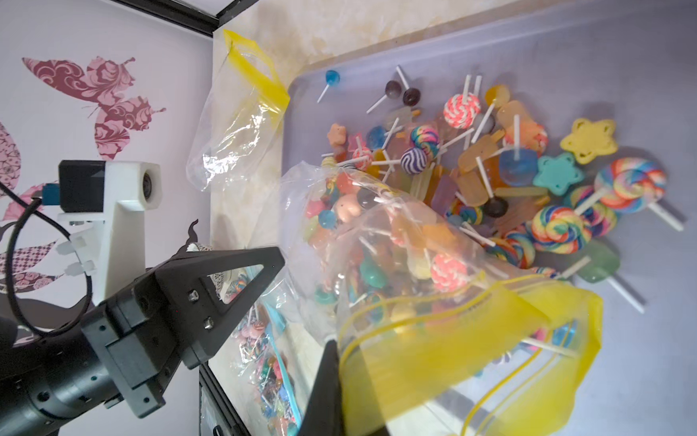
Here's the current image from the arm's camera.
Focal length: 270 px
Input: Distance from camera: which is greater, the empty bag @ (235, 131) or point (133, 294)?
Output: The empty bag @ (235, 131).
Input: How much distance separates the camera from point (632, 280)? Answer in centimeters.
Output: Approximately 15.0 centimetres.
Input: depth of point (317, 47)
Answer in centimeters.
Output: Approximately 31.4 centimetres.
